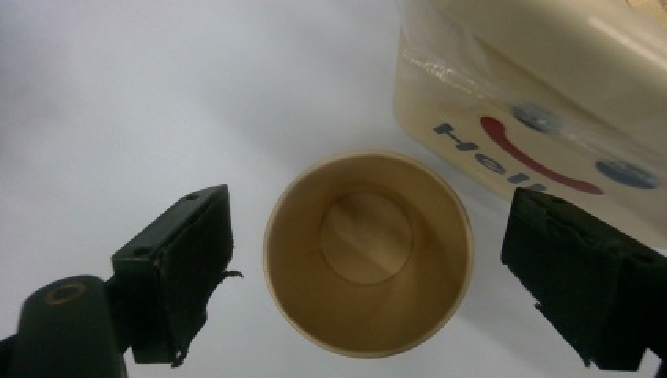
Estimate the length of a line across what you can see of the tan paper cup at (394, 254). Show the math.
Physical size ≈ 7.3 cm
Opposite edges: (265, 254), (472, 254)
Apparent size = 472 − 265 = 207 px
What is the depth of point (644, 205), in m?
0.100
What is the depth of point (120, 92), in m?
0.224
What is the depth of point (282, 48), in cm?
21.6
